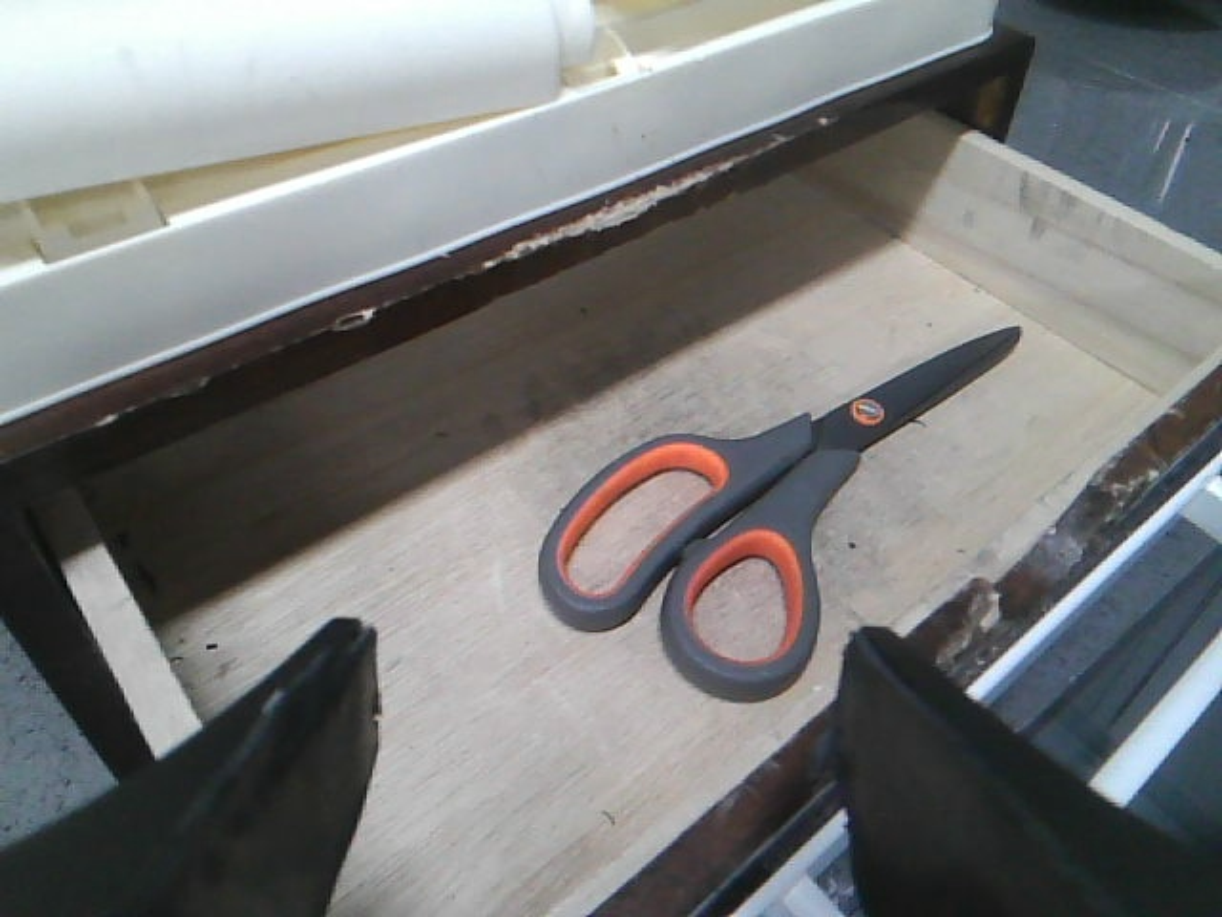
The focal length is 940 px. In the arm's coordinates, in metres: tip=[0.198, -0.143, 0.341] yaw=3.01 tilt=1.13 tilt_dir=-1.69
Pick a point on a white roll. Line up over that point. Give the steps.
White roll: at (121, 86)
Going straight down, the gripper lands at: (606, 835)
Offset right in the image ~ -0.082 m
Offset up in the image ~ 0.092 m
Image right, in the arm's axes = (cos(yaw), sin(yaw)) = (cos(3.01), sin(3.01)) = (-0.991, 0.131)
Image up, in the arm's axes = (-sin(yaw), cos(yaw)) = (-0.131, -0.991)
Move = offset right * image right + offset up * image up = -0.082 * (-0.991, 0.131) + 0.092 * (-0.131, -0.991) = (0.069, -0.102) m
Target = tip + move = (0.198, -0.143) + (0.069, -0.102) = (0.267, -0.245) m
Length of the move = sqrt(0.069**2 + (-0.102)**2) = 0.123 m
Lined up to begin with (within 0.02 m)? 0.123 >= 0.02, so no
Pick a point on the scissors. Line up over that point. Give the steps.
Scissors: at (774, 478)
Going straight down, the gripper lands at: (606, 835)
Offset right in the image ~ 0.049 m
Offset up in the image ~ 0.127 m
Image right, in the arm's axes = (cos(yaw), sin(yaw)) = (cos(3.01), sin(3.01)) = (-0.991, 0.131)
Image up, in the arm's axes = (-sin(yaw), cos(yaw)) = (-0.131, -0.991)
Move = offset right * image right + offset up * image up = 0.049 * (-0.991, 0.131) + 0.127 * (-0.131, -0.991) = (-0.065, -0.119) m
Target = tip + move = (0.198, -0.143) + (-0.065, -0.119) = (0.133, -0.262) m
Length of the move = sqrt((-0.065)**2 + (-0.119)**2) = 0.136 m
Lined up to begin with (within 0.02 m)? 0.136 >= 0.02, so no
